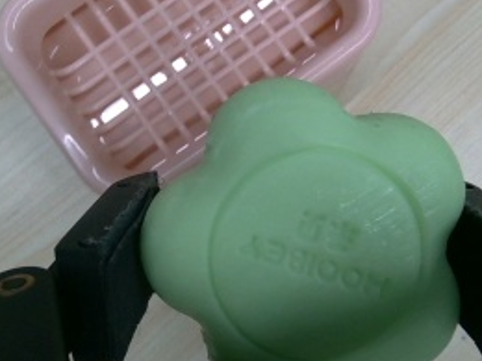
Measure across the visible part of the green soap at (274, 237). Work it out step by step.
True span ≈ 5.6 cm
Opposite edges: (143, 231), (443, 245)
Span in pixels = √((443 − 143)² + (245 − 231)²) = 300 px
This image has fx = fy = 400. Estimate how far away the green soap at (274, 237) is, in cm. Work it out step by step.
Distance from the camera = focal length × true span ÷ span in pixels = 400 × 5.6 ÷ 300 = 7.5 cm
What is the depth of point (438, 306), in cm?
7.7
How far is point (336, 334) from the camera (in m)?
0.072
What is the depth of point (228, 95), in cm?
15.9
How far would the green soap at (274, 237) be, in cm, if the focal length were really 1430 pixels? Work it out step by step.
Distance from the camera = focal length × true span ÷ span in pixels = 1430 × 5.6 ÷ 300 = 26.7 cm
